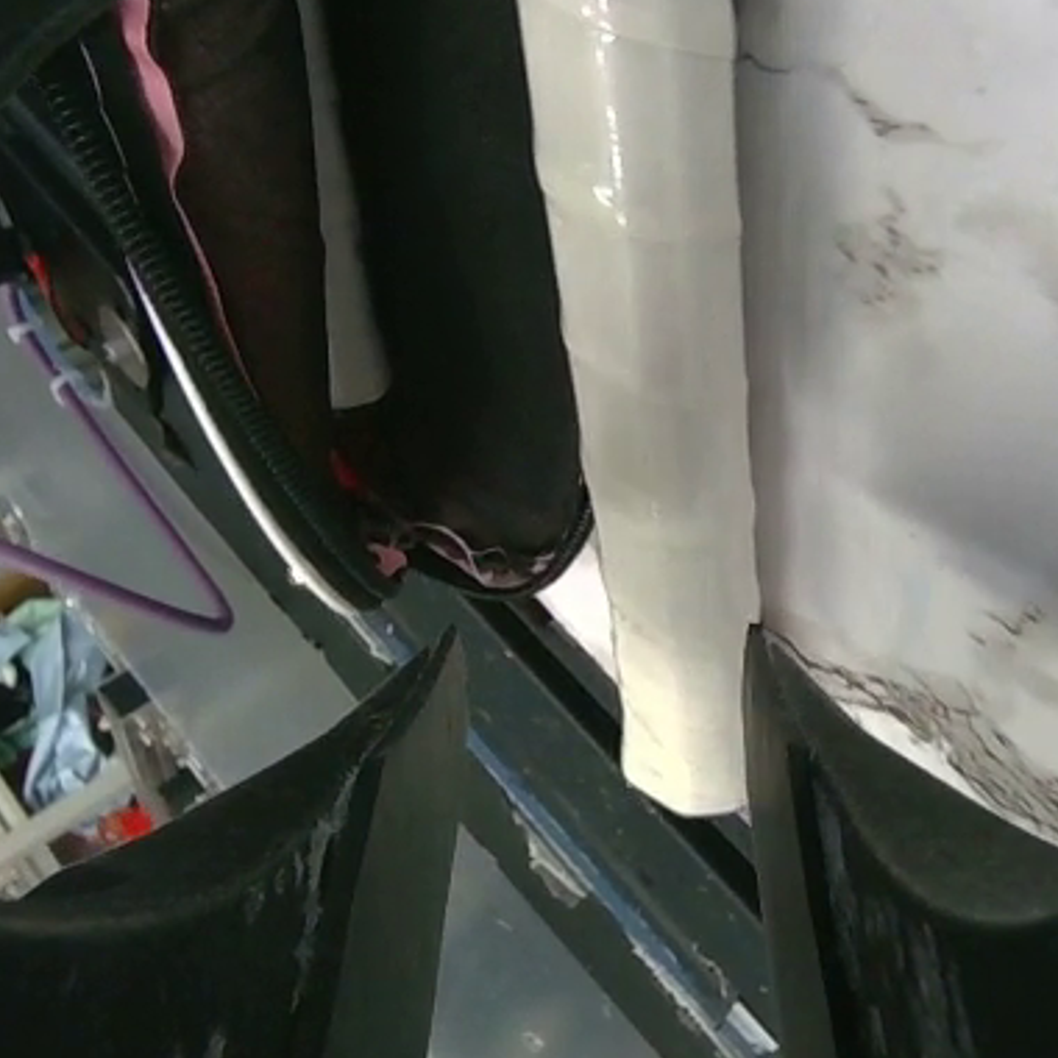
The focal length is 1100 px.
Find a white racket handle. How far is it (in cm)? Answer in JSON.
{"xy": [647, 346], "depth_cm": 14.9}
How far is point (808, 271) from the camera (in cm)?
15.4
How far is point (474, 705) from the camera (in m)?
0.332
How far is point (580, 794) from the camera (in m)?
0.310
